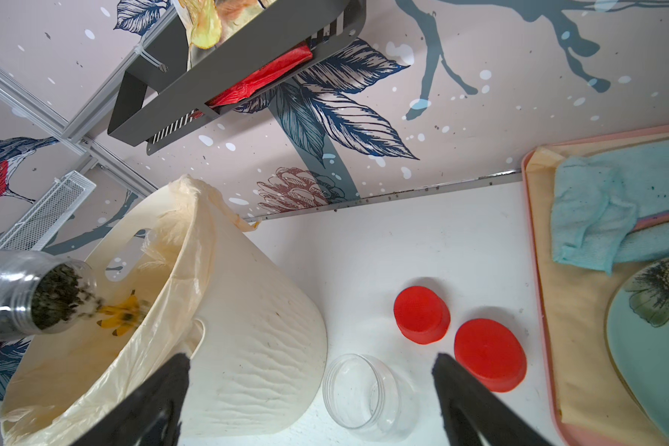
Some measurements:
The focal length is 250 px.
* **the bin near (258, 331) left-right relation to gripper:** Left.
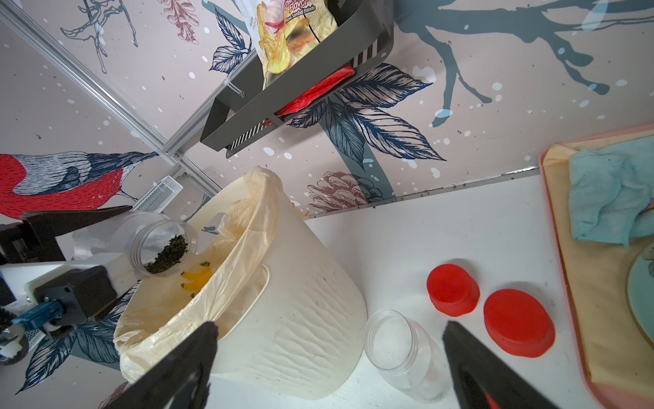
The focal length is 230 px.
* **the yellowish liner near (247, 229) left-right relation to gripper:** Left.
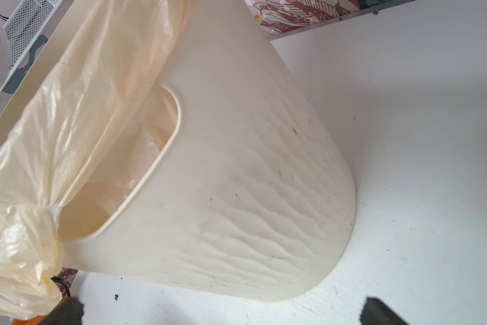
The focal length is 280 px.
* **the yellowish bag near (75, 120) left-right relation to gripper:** Left.
